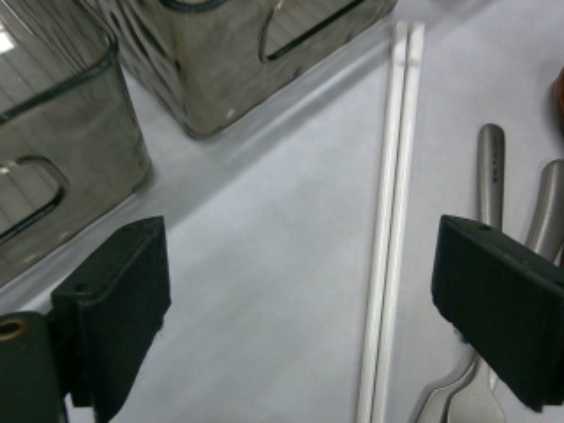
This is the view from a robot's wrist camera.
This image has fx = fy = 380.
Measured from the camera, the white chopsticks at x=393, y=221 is 18.1 cm away.
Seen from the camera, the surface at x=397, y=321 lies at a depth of 16.4 cm.
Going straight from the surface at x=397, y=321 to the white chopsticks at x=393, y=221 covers 4.6 cm.
